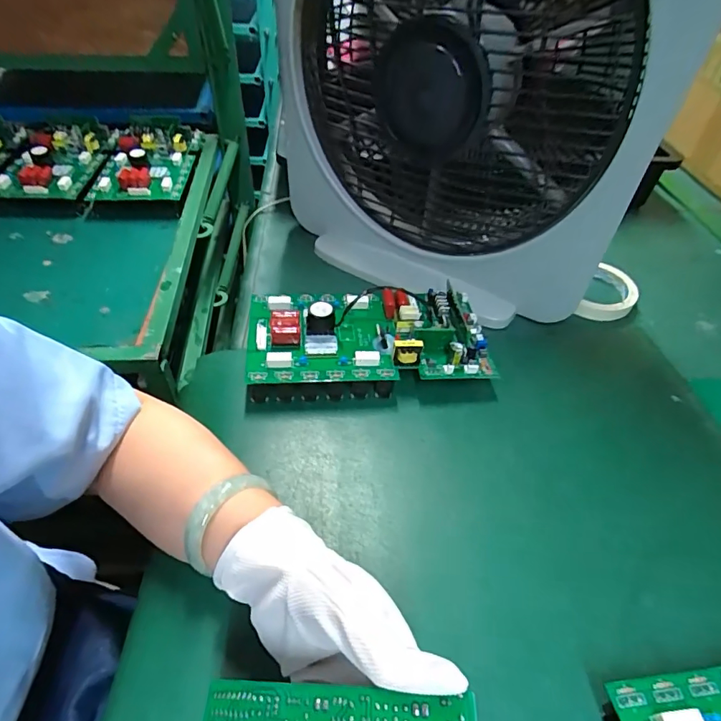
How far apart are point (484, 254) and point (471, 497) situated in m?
0.26

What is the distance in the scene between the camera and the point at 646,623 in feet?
1.05

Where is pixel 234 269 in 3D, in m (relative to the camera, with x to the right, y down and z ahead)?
(-0.265, -0.188, 0.991)

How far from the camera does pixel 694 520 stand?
37.6cm

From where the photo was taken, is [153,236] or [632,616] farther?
[153,236]

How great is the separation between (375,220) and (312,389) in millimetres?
234

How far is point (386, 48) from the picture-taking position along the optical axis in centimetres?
43.2

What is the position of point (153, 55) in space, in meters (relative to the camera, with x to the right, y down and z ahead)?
(-0.295, -0.433, 0.686)

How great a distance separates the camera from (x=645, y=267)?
1.971 ft

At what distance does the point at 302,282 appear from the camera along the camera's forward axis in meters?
0.52

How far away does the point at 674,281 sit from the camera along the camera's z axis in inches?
23.49

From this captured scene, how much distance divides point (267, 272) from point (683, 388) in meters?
0.45

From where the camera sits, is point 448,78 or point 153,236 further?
point 153,236

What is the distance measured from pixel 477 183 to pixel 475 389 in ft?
0.64

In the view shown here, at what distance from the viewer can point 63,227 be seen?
0.62 metres

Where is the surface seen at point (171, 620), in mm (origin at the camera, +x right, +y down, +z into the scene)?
(-125, 172, 299)

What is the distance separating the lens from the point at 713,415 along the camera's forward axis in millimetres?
452

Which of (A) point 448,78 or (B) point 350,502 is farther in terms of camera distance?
(A) point 448,78

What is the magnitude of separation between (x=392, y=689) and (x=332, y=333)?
30.6 cm

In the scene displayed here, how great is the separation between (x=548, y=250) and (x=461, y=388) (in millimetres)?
161

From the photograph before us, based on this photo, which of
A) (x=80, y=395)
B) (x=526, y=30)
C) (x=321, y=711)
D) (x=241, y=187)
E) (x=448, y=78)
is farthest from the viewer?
(x=241, y=187)

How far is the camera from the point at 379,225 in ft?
1.82

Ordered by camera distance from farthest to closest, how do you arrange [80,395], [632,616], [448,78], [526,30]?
[448,78] → [526,30] → [632,616] → [80,395]
